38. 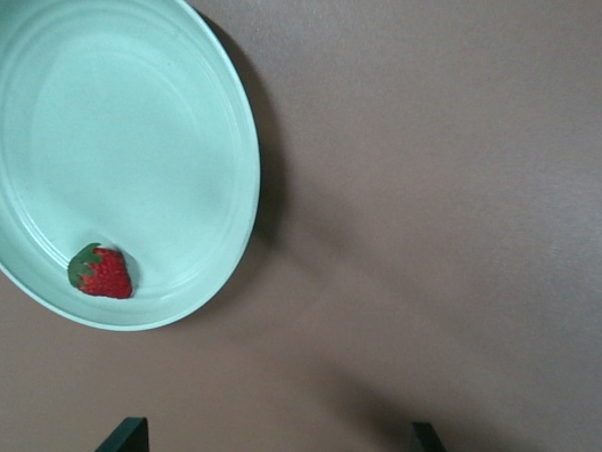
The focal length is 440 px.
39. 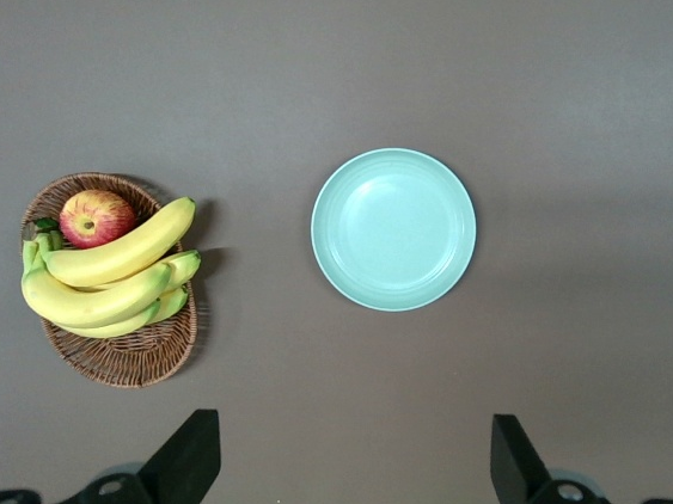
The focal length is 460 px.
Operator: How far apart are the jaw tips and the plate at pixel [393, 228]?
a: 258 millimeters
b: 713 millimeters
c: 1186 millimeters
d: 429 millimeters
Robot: d: 429 millimeters
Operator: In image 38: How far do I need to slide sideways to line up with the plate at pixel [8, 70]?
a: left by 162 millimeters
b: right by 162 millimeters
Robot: a: left by 162 millimeters
